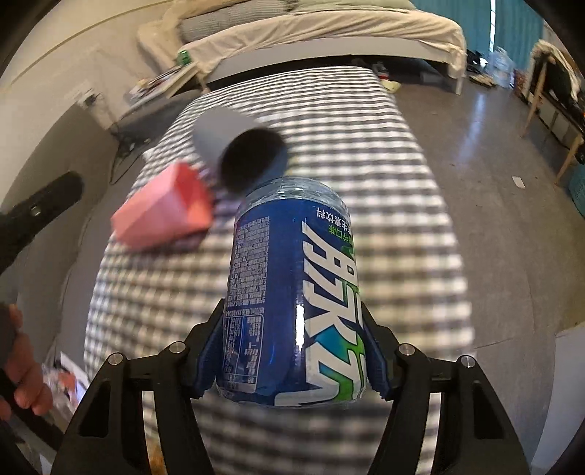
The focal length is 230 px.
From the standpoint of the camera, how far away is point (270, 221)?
0.334ft

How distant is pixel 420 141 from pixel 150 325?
1.176 meters

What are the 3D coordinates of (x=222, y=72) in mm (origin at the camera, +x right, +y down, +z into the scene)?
(-485, -1194, 1166)

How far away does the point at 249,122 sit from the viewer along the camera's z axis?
0.522ft

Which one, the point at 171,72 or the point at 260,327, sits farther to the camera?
the point at 171,72

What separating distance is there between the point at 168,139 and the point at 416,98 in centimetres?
146.7

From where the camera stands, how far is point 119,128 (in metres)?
0.736

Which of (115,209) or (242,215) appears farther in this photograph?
(115,209)

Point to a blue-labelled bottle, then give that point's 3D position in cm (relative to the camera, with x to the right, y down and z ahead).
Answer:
(293, 292), at (0.0, 1.8, 8.3)

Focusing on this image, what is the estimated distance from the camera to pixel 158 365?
6.1 cm

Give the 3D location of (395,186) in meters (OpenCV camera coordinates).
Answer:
(0.091, -0.052, 0.179)

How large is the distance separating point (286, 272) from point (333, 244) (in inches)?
1.06

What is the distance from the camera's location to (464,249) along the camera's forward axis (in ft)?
2.016

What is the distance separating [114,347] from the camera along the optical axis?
16.2 cm

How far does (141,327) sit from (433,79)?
6.754 feet

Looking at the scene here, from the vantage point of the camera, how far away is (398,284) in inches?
5.58

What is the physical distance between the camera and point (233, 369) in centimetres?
7.6

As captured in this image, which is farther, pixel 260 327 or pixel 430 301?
pixel 430 301
